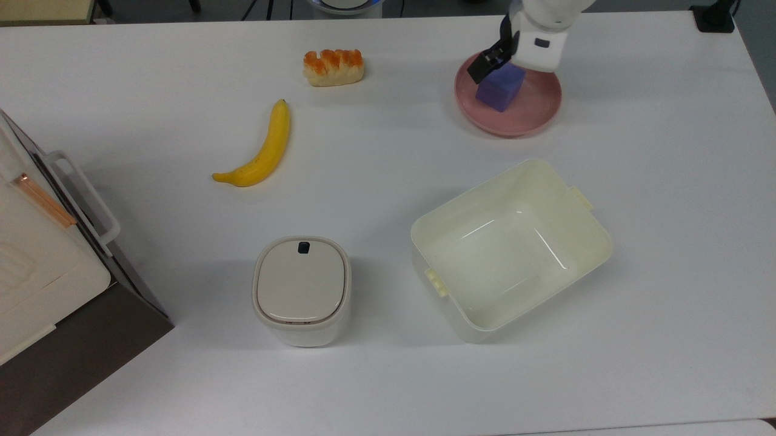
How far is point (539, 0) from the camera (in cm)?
70.7
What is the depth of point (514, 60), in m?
0.76
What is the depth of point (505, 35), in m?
0.82
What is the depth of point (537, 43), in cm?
75.0
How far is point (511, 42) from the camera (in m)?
0.82
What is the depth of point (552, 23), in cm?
72.8
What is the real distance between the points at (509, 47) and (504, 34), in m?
0.02
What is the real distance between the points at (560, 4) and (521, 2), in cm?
7.1
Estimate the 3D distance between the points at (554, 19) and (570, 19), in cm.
2.5
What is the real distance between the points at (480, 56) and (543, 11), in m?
0.15
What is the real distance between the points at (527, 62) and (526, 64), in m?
0.005
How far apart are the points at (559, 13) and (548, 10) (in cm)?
1.5
